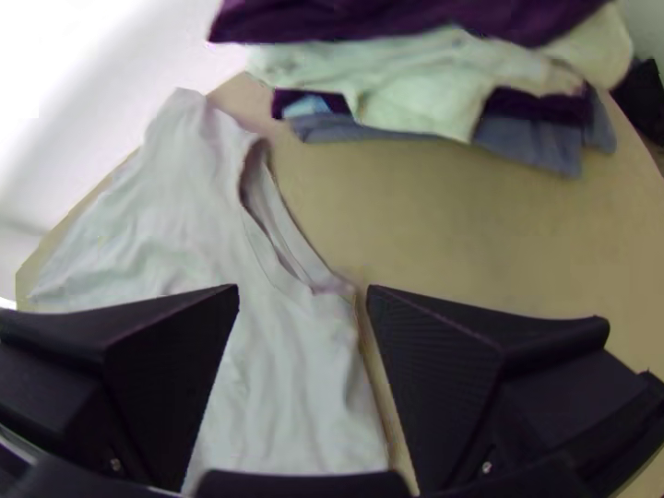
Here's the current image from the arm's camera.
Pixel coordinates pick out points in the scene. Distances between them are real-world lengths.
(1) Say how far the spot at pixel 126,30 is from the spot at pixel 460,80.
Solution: approx. 42.7 centimeters
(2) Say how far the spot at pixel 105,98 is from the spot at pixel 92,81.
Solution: approx. 4.2 centimeters
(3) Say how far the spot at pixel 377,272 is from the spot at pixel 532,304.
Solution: approx. 13.8 centimeters
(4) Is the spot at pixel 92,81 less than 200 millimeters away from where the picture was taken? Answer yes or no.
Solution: no
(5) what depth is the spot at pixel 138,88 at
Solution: approx. 38.6 centimeters
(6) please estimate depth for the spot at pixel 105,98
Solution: approx. 36.9 centimeters
